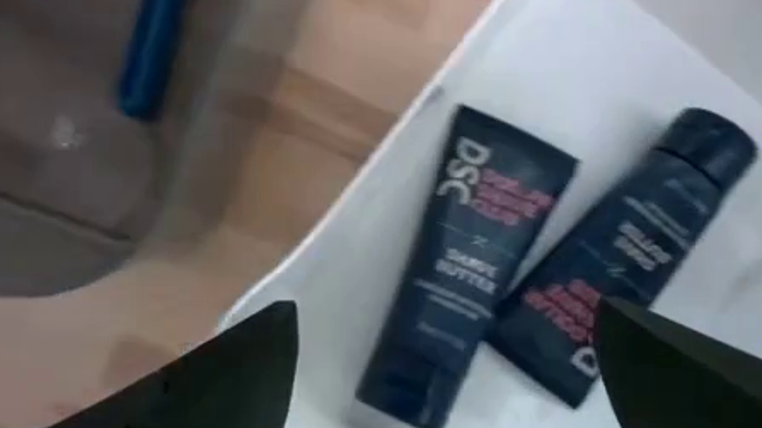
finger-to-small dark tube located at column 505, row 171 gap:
3 in.
